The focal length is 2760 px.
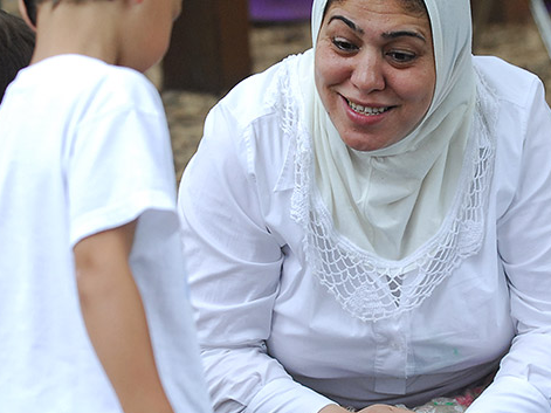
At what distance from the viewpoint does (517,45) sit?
1418 cm

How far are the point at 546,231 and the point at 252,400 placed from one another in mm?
656

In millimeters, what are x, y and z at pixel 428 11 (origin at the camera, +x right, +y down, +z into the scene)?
(270, -344, 4859)

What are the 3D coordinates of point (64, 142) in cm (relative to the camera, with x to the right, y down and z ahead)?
(-23, -7, 303)

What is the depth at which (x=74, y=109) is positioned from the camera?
3.02 metres

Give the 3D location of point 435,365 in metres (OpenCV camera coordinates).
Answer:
(0.31, 0.31, 5.29)

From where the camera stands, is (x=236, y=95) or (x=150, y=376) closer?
(x=150, y=376)

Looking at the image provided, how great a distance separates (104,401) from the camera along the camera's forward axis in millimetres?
3091

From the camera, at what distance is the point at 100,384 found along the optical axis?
3087 millimetres

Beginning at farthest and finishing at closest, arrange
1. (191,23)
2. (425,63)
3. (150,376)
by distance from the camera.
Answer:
(191,23)
(425,63)
(150,376)

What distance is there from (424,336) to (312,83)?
0.52 meters

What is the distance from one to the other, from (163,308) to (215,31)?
25.5 ft

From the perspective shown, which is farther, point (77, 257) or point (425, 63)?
point (425, 63)

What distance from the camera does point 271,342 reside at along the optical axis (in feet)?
17.6

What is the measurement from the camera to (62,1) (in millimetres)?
3181

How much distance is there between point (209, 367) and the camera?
5.22 metres

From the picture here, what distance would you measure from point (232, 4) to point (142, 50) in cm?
764

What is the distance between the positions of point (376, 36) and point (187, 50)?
629 centimetres

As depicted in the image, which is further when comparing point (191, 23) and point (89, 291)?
point (191, 23)

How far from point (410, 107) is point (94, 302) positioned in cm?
210

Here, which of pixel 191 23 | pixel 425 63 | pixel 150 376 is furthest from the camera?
pixel 191 23

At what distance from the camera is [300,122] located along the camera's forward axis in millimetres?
5195

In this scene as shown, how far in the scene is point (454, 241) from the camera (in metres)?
5.20
